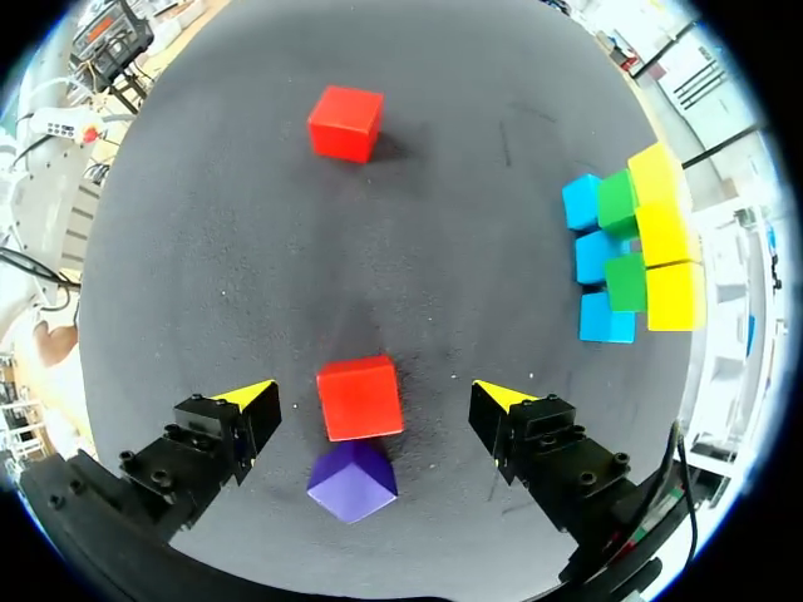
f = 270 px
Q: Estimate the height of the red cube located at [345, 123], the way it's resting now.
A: 2.9 cm
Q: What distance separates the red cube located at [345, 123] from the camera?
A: 10.4 cm
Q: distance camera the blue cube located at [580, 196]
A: 12.7 cm
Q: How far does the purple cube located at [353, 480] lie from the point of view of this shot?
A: 8.8 cm
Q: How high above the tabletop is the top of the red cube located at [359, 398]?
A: 3.1 cm
